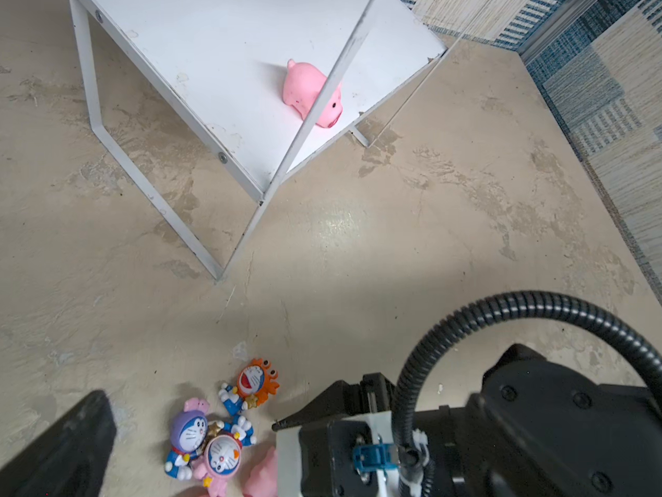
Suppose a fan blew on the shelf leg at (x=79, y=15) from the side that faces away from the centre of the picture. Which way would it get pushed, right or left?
right
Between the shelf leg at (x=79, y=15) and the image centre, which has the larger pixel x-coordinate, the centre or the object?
the centre
